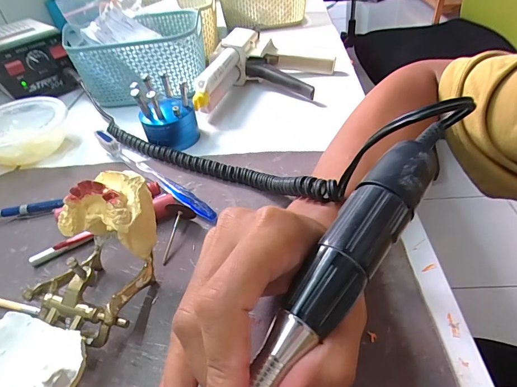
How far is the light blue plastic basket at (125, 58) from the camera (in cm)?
46.8
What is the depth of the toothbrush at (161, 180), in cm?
32.8
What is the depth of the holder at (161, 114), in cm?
37.0
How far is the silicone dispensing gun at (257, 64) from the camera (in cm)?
43.5
